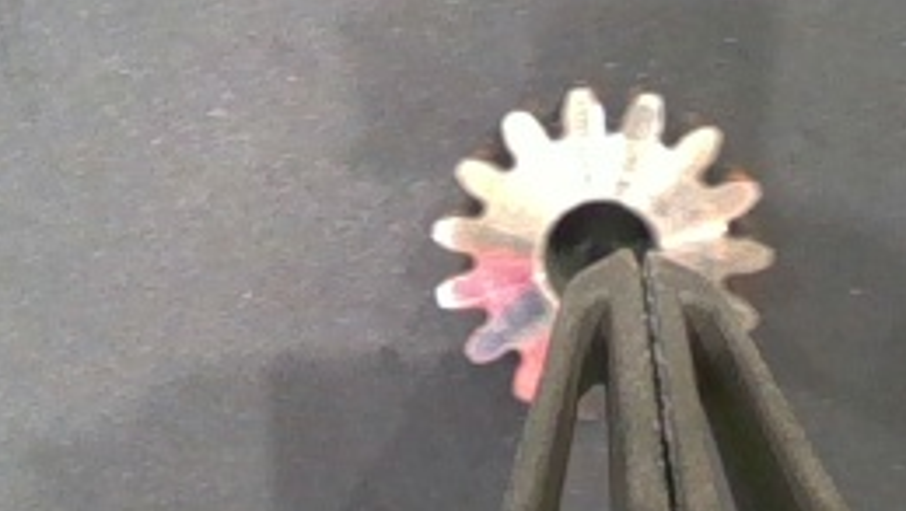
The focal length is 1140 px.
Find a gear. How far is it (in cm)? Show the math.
Position in the image: (603, 190)
Edge pixels: (437, 302), (718, 145)
Size in the image = √((718 − 437)² + (302 − 145)²) = 322 px
Physical size ≈ 4.5 cm
Depth = focal length × physical size / size in the image = 1140 × 4.5 / 322 = 15.9 cm
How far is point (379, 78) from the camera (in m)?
0.163
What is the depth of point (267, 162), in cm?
16.7
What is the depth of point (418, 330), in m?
0.173
